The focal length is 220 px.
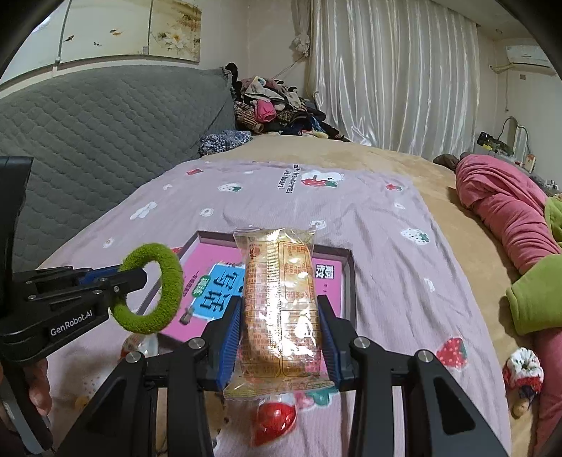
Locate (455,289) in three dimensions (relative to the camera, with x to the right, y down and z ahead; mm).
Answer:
(338, 110, 310)

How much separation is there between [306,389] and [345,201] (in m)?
0.53

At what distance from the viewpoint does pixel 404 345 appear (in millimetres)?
238

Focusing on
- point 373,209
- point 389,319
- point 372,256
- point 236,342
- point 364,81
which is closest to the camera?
point 236,342

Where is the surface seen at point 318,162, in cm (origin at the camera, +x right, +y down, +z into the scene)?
(16.7, -29.4, 93.1)

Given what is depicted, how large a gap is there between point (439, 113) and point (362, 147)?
173.5cm

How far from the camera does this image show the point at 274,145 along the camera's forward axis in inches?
48.63

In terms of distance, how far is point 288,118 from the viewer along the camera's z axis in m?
1.65

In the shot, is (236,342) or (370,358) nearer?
(370,358)

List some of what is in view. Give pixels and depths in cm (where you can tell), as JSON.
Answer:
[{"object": "ring", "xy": [154, 292]}, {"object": "clear-wrapped bread pack", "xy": [280, 299]}, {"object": "red-and-white egg toy", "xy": [275, 420], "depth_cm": 13.9}]

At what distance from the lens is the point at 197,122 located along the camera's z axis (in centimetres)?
111.8

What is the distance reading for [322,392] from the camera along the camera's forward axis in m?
0.20

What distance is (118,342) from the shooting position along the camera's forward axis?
8.95 inches

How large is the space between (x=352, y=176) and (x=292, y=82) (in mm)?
2054

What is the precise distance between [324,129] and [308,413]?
2.15m

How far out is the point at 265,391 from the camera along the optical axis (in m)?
0.09

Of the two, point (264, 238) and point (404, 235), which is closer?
point (264, 238)

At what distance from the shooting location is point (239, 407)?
182 mm
